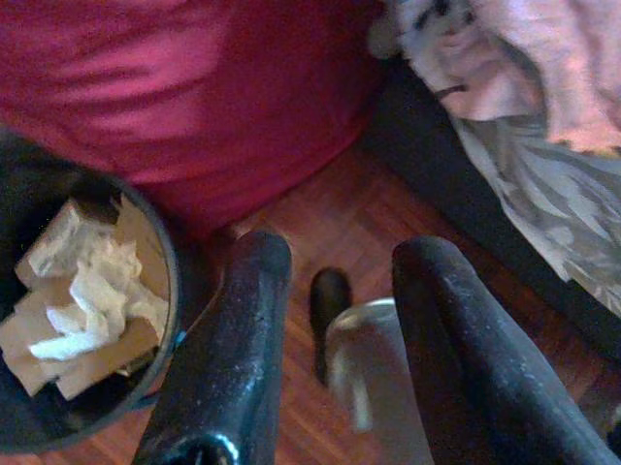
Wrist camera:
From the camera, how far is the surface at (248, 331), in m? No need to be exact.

0.06 m or so.

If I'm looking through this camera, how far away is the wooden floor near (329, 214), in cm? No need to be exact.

The depth is 66 cm.

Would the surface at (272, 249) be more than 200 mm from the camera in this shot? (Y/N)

N

